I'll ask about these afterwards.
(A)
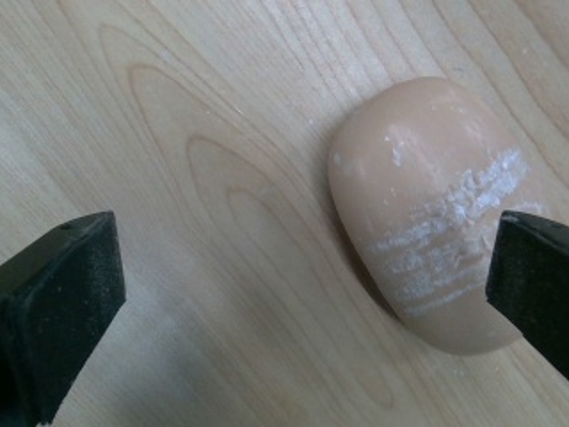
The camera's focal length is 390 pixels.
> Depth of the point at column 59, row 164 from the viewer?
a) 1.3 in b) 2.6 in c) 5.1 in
c
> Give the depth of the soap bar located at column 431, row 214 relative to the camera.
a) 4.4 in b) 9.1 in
a
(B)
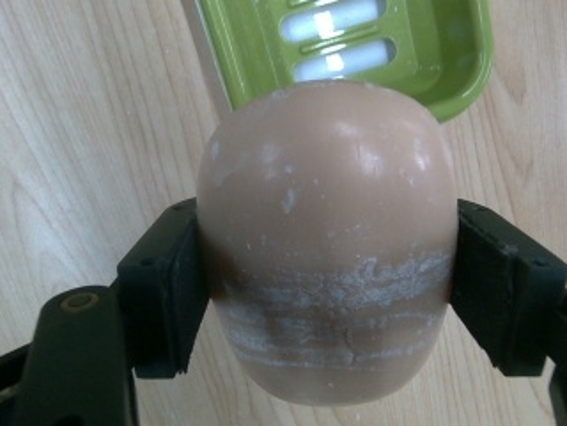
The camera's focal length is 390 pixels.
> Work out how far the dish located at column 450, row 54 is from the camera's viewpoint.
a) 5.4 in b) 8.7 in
a
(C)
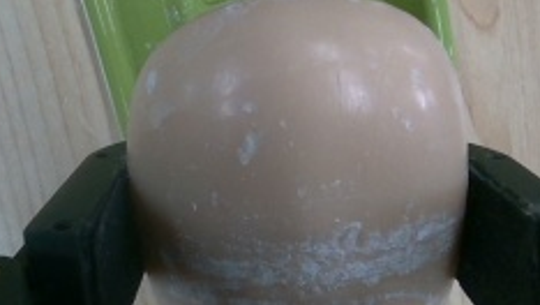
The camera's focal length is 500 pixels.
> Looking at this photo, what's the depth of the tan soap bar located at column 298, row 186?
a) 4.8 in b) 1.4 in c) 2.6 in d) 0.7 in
c
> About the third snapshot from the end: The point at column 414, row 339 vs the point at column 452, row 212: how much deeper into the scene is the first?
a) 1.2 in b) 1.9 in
a
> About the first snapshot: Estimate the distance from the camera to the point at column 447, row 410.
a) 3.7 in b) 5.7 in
b
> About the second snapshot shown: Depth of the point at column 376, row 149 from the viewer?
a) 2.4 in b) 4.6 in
a
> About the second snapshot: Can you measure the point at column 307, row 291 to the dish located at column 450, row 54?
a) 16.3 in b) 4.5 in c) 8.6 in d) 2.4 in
b
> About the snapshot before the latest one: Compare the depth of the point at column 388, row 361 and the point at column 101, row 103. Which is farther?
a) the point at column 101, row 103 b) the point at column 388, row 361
a
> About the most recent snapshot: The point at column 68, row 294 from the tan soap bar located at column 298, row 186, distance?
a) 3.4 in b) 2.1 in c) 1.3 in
c
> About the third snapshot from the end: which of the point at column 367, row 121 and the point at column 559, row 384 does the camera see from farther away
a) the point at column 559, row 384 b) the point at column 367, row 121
a
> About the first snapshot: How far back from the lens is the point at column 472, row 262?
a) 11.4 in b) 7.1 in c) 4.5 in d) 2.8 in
c
